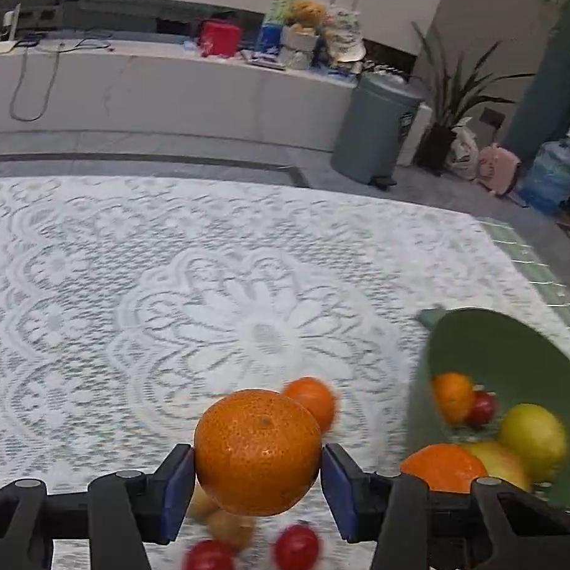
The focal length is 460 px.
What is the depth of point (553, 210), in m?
2.166
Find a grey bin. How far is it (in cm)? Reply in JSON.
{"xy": [382, 111], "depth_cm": 146.9}
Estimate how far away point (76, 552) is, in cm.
23.3
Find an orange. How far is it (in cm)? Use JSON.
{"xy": [258, 444], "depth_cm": 14.3}
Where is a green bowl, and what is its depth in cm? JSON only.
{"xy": [482, 343], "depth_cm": 37.2}
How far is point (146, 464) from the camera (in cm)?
28.5
